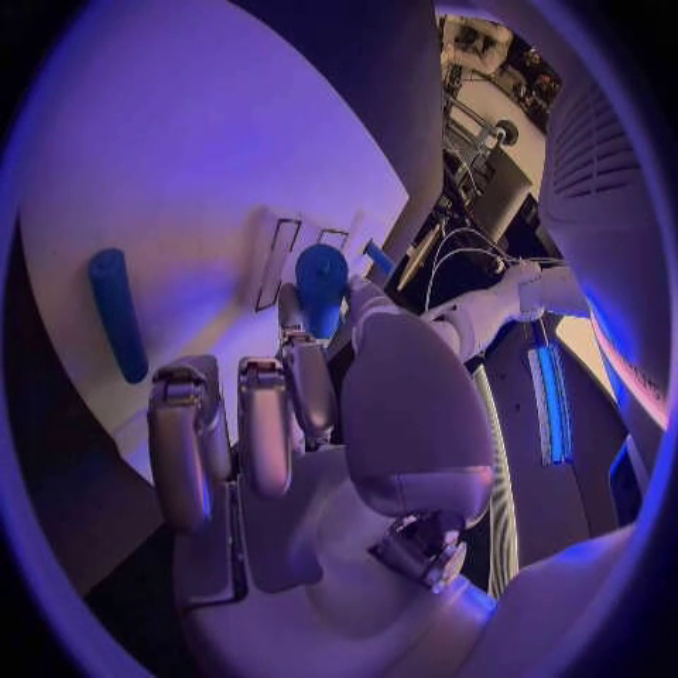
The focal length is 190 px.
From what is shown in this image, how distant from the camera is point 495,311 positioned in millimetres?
340

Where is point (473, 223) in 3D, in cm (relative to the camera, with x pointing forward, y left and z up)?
(56.2, -52.8, 34.8)

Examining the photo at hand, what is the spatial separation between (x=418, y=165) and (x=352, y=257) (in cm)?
16.9

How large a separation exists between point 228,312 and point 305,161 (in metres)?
0.091

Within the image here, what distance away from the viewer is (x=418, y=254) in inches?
61.18

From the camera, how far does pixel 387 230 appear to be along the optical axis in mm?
294

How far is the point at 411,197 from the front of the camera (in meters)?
0.295

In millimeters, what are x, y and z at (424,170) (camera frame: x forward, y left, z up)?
(263, -156, 235)

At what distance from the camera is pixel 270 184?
0.280ft

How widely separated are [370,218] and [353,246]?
36 mm

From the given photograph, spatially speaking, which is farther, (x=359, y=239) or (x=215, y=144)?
(x=359, y=239)

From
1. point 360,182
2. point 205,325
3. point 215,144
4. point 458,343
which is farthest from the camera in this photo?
point 458,343

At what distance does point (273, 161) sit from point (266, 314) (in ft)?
0.335

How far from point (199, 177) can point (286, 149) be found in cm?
4.5

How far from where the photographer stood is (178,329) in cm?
8.6

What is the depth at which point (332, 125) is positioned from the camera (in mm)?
87

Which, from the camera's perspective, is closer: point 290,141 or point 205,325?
point 290,141

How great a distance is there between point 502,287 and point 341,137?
500mm

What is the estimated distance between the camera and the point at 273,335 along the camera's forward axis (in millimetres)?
191

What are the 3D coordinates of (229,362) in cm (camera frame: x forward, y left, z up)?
(15.0, 9.2, -1.7)

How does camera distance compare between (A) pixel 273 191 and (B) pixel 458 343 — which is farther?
(B) pixel 458 343

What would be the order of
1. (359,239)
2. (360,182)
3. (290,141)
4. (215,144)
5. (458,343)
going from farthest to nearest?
(458,343), (359,239), (360,182), (290,141), (215,144)

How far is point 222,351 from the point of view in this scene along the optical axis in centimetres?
13.3
